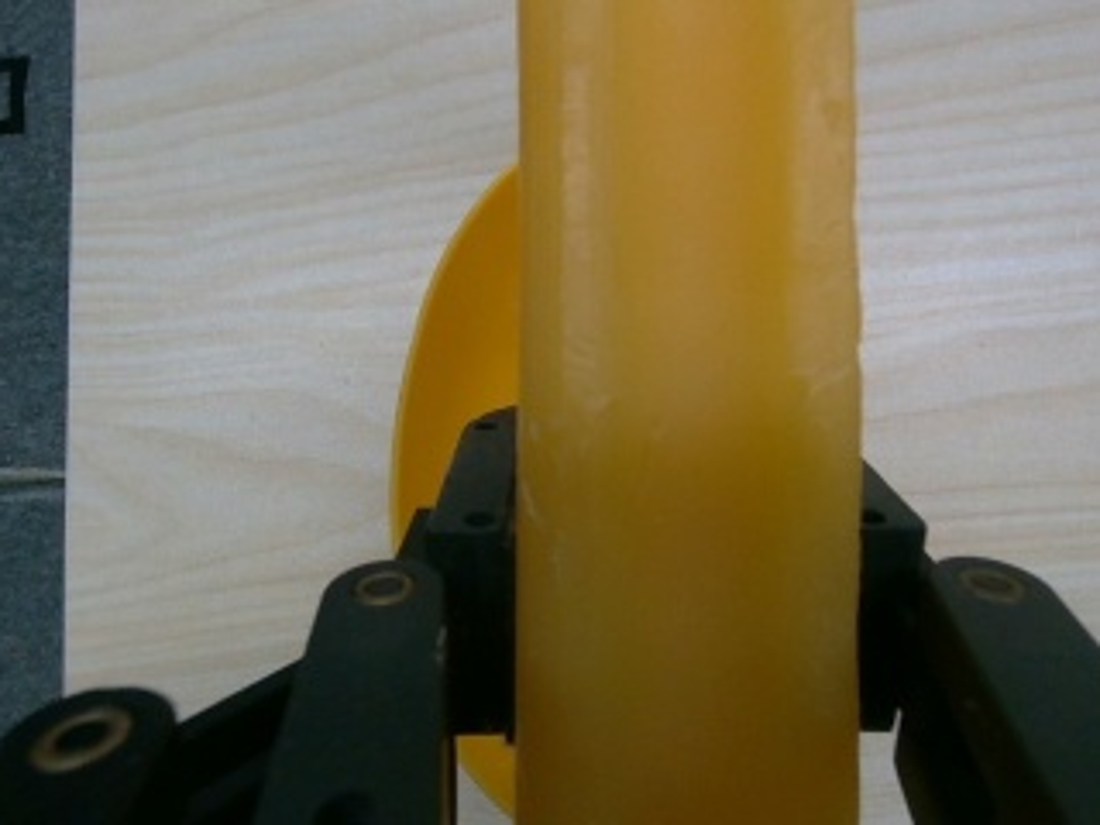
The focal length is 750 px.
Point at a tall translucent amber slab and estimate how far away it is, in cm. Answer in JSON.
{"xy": [689, 300], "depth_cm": 6.5}
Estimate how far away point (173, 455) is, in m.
0.19
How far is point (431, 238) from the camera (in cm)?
19.8
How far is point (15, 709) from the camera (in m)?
0.84
